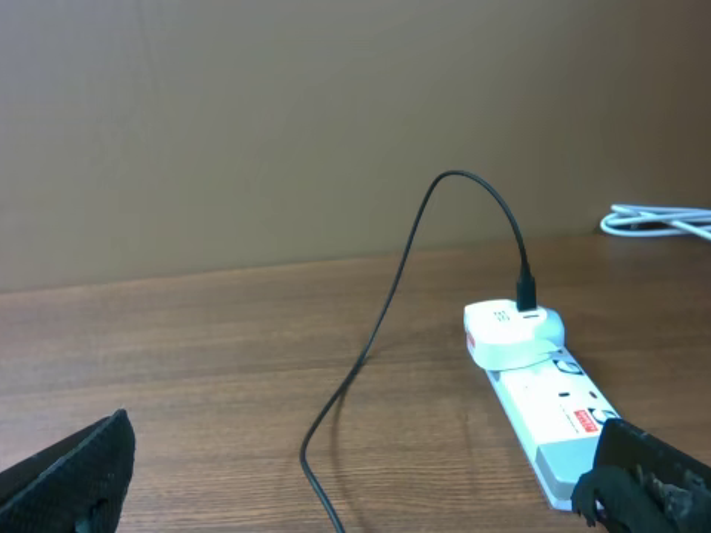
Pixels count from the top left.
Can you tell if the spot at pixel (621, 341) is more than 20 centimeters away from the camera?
yes
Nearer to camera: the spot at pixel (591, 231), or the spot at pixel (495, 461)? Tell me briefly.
That's the spot at pixel (495, 461).
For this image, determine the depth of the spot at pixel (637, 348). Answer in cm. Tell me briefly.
Looks like 39 centimeters.
